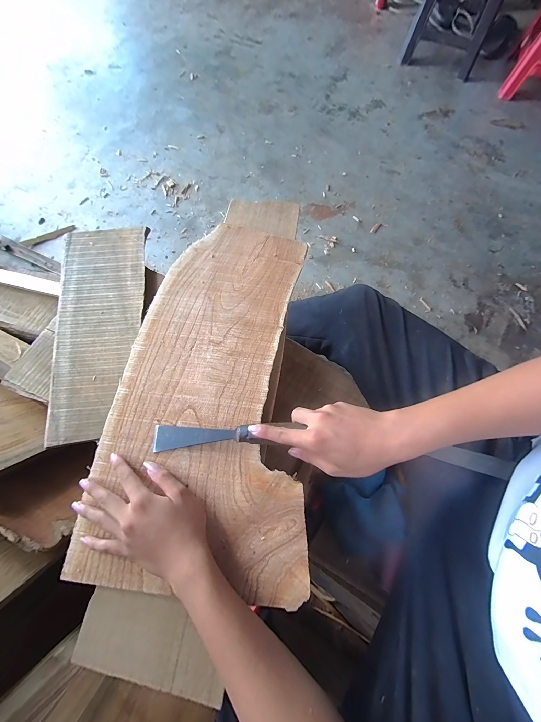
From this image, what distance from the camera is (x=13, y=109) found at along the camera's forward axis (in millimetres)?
1450

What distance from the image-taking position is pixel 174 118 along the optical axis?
130.8 cm

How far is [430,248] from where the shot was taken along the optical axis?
1033mm

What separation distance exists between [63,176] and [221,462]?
1.585 m

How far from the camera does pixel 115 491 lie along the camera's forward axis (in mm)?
357

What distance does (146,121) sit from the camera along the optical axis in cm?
133.0

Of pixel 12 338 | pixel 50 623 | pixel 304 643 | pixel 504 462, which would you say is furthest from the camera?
pixel 12 338

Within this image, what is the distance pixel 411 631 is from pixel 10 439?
0.764 metres

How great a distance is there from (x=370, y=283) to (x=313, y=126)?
85.6 centimetres

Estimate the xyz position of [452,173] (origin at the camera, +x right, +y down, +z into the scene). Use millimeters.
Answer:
(764, -787, 1148)

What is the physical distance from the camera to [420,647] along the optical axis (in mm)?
309

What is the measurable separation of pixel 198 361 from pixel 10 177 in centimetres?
164.2

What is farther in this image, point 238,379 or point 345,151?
point 345,151

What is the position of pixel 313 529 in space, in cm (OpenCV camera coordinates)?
(7.3, 28.2, 45.7)

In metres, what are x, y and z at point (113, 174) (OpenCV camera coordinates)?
(-0.704, -0.835, 1.222)

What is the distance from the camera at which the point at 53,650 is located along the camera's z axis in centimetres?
43.6

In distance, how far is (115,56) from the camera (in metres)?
1.573

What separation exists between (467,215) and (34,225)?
177.7cm

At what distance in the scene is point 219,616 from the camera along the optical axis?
0.274 metres

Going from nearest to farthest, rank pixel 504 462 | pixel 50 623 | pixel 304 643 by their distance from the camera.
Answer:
pixel 504 462, pixel 50 623, pixel 304 643

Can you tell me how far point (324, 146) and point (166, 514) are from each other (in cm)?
147.6

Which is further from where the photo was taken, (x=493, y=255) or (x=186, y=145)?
(x=186, y=145)

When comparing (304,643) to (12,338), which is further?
(12,338)
